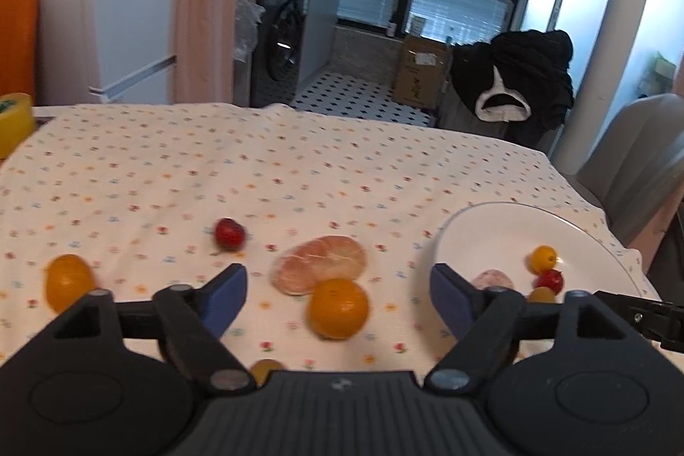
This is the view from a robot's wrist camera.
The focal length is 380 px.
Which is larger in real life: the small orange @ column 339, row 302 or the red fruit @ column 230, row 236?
The small orange.
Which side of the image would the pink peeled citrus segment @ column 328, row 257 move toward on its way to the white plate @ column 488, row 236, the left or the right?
Right.
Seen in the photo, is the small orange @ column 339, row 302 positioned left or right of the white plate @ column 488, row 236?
Left.
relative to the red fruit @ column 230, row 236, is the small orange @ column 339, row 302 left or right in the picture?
Right.
